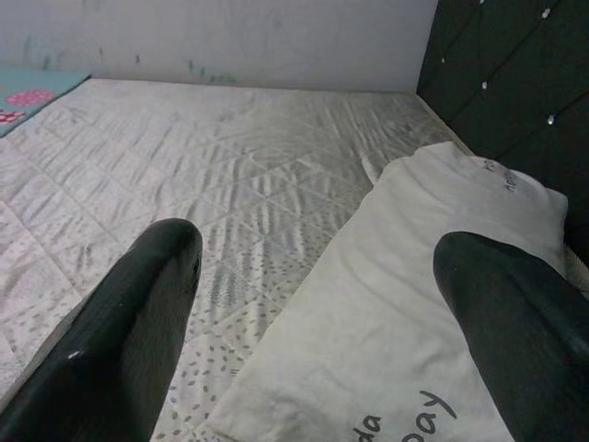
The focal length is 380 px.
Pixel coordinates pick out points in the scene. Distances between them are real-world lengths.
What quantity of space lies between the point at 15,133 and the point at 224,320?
78.8cm

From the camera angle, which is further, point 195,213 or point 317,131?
point 317,131

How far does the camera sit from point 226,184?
2.605ft

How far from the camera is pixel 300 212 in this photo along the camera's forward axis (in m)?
0.733

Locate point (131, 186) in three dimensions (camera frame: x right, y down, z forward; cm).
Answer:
(-33.9, -6.9, 76.2)

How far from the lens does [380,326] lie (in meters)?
0.364

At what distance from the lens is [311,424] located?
0.354 metres

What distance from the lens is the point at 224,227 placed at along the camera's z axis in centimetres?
67.8

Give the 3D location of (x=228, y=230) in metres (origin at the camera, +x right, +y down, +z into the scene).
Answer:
(-0.124, 0.018, 0.671)

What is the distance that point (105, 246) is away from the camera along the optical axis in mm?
618

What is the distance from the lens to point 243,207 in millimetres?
733

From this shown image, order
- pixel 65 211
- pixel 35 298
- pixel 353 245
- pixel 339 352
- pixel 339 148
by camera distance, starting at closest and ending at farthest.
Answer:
pixel 339 352 < pixel 353 245 < pixel 35 298 < pixel 65 211 < pixel 339 148

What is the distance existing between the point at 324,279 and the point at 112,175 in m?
0.578

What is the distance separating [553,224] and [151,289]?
0.614 m

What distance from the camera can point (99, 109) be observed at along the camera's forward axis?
1067 mm

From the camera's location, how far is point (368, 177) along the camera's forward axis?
864 millimetres

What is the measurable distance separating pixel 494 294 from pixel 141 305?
69 mm

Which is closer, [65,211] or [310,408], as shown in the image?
[310,408]

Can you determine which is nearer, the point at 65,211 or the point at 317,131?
the point at 65,211

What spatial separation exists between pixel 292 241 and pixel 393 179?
7.89 inches

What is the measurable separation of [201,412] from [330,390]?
16.3 centimetres

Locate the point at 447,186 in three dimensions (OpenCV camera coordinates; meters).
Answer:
(0.217, -0.050, 0.553)

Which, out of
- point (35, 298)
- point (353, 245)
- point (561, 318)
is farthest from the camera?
point (35, 298)
